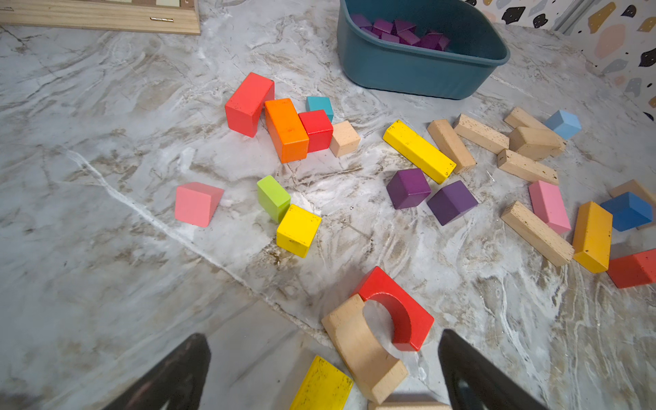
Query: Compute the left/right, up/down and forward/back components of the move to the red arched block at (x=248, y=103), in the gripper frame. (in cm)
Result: It's 7.8 cm to the left, 7.5 cm up and 19.7 cm forward.
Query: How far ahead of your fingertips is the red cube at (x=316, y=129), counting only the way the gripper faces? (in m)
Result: Around 0.189 m forward.
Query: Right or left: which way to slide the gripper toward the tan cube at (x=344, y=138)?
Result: Going by the photo, right.
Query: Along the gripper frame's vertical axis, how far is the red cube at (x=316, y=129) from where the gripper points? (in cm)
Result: The up/down move of the end effector in its own frame that lines it up with the red cube at (x=316, y=129) is 5.2 cm up.
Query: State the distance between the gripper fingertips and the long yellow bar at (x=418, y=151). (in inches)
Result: Close to 9.6 in.
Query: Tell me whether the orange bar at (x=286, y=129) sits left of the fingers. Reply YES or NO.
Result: YES
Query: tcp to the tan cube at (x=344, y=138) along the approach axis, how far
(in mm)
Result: Roughly 201 mm.
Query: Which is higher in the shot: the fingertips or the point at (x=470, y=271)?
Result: In the shot, the point at (x=470, y=271) appears higher than the fingertips.
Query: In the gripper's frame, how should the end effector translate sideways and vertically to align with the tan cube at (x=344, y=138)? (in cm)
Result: In the tool frame, pointing the fingers straight at the tan cube at (x=344, y=138) calls for a shift of 2.3 cm to the right and 4.2 cm up.
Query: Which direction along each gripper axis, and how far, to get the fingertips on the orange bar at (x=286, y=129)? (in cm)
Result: Measured from the fingertips in the tool frame, the orange bar at (x=286, y=129) lies 3.8 cm to the left, 5.3 cm up and 18.0 cm forward.
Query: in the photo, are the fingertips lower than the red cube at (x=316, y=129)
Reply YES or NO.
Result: YES.
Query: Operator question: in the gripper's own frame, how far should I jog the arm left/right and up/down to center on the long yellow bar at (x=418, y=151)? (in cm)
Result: In the gripper frame, pointing the fingers straight at the long yellow bar at (x=418, y=151) calls for a shift of 11.3 cm to the right and 2.5 cm up.
